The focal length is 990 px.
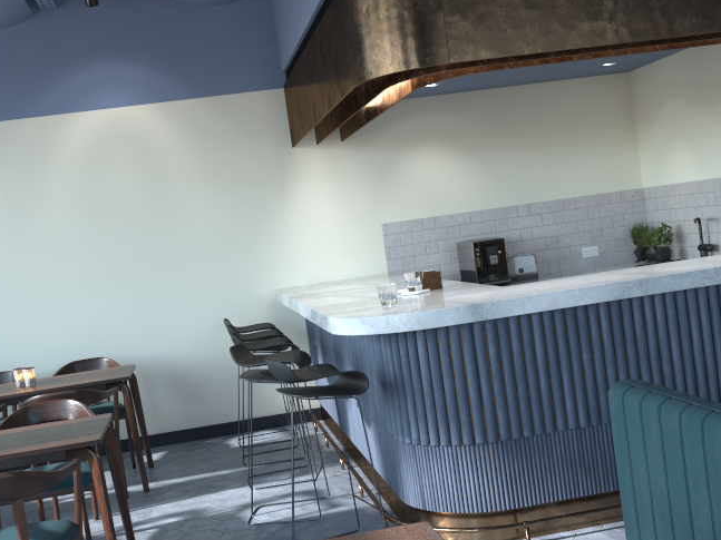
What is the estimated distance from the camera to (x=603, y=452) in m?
4.55

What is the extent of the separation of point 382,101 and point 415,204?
1.96m

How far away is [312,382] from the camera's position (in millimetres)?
7955

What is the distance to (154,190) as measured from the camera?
7.71 m

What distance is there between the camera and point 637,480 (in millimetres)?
2819

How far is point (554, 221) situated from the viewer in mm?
8273

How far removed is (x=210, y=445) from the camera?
7.51 metres

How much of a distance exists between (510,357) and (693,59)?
3.88 metres

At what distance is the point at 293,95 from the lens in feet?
24.0

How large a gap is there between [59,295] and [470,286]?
368cm

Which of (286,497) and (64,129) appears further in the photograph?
(64,129)

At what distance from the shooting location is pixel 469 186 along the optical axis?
8.14m

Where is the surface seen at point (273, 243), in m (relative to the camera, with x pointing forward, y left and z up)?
(7.88, 0.70, 0.21)

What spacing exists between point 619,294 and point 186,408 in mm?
4270

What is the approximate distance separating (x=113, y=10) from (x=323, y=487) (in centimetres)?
411

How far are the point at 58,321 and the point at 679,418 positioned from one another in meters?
5.97

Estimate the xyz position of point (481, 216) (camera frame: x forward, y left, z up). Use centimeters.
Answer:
(817, -100, 44)

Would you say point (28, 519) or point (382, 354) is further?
point (28, 519)

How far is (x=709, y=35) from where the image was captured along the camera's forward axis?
16.5ft

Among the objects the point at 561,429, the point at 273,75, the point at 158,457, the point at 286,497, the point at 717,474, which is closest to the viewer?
the point at 717,474

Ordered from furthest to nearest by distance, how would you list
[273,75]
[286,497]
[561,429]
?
1. [273,75]
2. [286,497]
3. [561,429]

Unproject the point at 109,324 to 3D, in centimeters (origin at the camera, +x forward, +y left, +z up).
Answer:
(767, 196, -43)

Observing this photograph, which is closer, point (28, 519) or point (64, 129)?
point (28, 519)
